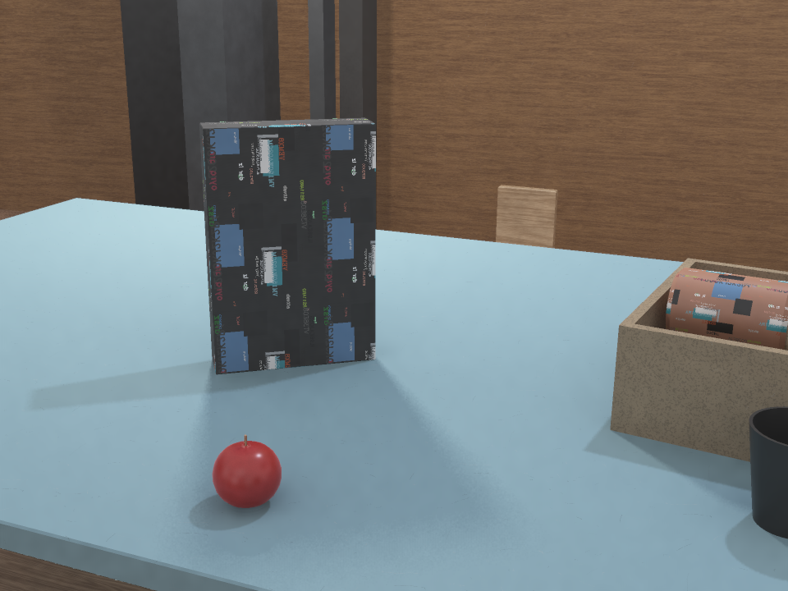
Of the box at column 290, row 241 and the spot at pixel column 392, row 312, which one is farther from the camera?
the spot at pixel column 392, row 312

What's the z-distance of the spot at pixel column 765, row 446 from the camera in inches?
That's 32.4 inches.

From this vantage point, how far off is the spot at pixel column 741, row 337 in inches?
Estimated at 40.9 inches.

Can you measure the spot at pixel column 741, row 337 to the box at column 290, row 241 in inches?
approx 20.6 inches

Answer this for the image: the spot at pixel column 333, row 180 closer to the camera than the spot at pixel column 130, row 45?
yes

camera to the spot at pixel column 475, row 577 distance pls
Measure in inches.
It's 30.8 inches away.

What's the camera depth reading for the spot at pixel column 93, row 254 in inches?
Somewhere near 66.6 inches.

